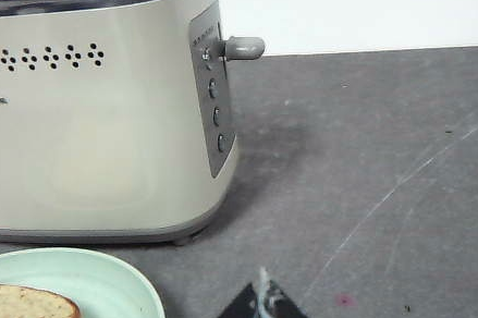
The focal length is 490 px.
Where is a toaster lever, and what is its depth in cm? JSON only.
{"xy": [240, 48], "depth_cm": 36.0}
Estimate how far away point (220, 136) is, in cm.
36.5
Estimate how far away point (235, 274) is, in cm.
33.1
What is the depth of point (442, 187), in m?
0.401
